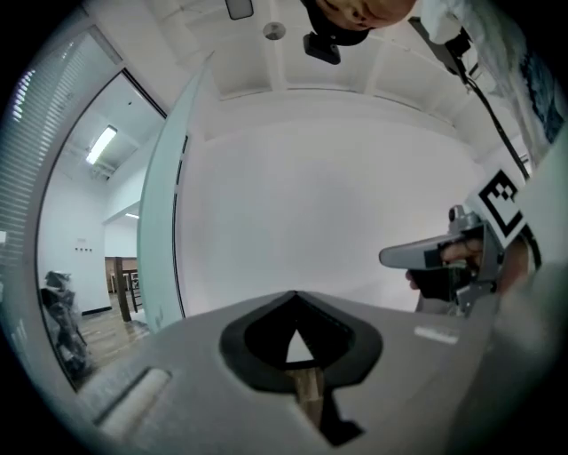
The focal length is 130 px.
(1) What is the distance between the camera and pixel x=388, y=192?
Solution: Estimated at 105.2 cm.
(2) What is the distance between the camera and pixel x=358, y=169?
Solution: Estimated at 109.4 cm.
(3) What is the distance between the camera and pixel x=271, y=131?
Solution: Estimated at 118.6 cm.
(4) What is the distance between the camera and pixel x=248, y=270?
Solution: Estimated at 97.6 cm.
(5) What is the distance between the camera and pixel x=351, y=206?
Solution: Estimated at 103.7 cm.
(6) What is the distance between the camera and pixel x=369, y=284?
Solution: Estimated at 92.9 cm.
